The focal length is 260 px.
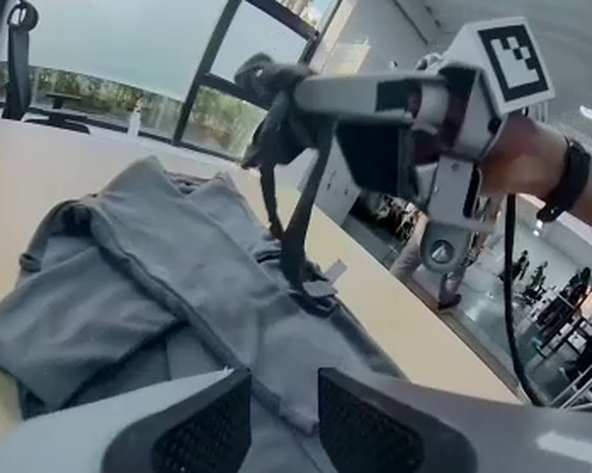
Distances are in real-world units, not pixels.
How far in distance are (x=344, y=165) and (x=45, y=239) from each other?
7.645 ft

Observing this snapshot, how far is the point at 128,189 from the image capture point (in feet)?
1.149

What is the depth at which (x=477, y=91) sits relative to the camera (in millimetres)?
136

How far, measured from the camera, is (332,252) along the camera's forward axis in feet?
1.970

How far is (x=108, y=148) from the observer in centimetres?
51.3

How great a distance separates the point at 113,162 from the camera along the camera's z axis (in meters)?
0.468

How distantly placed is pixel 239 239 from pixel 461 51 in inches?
13.89

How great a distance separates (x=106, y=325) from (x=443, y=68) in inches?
12.57

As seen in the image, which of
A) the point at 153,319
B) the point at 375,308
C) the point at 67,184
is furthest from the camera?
the point at 375,308

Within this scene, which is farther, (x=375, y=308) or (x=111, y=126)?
(x=111, y=126)

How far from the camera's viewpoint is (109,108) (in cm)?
165.2

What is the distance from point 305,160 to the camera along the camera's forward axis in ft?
6.980

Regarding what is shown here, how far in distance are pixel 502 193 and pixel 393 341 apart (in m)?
0.304

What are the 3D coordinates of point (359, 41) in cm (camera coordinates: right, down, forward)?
(62.8, -186.2, 210.6)

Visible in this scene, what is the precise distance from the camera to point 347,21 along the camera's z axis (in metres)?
1.932

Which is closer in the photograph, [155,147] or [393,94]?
[393,94]

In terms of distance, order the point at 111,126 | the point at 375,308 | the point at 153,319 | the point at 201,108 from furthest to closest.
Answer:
the point at 201,108
the point at 111,126
the point at 375,308
the point at 153,319

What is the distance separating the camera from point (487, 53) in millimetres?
126

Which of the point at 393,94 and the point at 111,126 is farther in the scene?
the point at 111,126

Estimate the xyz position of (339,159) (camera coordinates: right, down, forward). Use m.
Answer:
(0.389, -0.691, 2.234)

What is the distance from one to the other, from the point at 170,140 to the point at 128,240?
7.043 ft

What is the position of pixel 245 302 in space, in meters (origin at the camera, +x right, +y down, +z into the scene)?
(-0.058, 0.076, 0.287)

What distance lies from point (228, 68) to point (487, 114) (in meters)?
2.394
